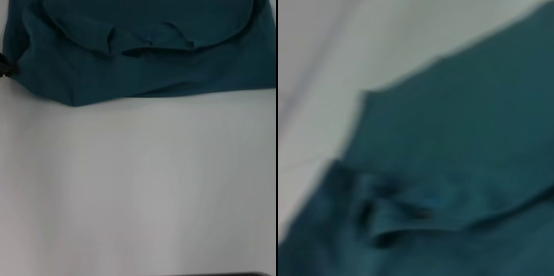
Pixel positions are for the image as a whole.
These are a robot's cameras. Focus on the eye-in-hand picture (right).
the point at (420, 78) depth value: 0.74 m
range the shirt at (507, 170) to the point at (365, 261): 0.20 m
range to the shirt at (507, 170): 0.46 m
